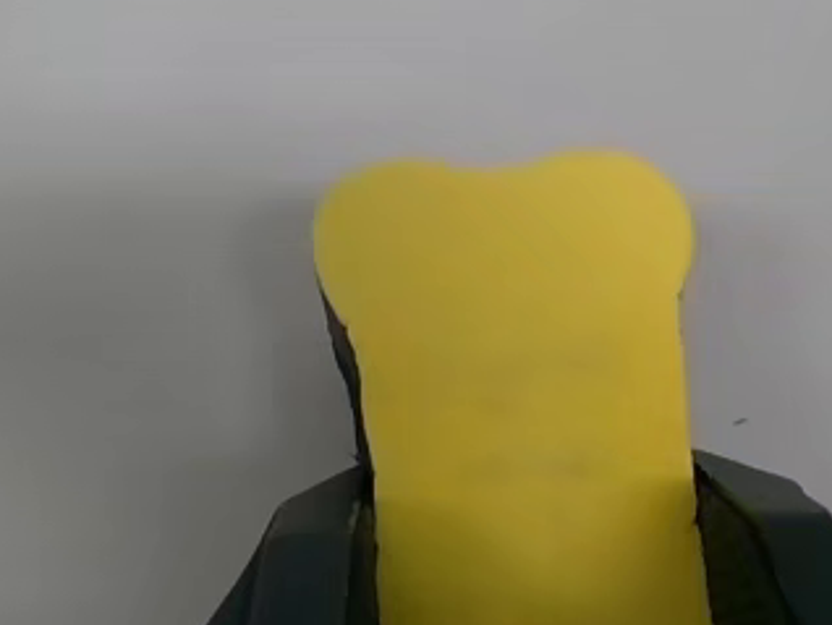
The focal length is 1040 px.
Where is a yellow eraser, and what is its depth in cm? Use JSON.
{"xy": [532, 435], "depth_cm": 8.9}
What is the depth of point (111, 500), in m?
0.112
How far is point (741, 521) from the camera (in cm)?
7.8
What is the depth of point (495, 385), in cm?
9.1
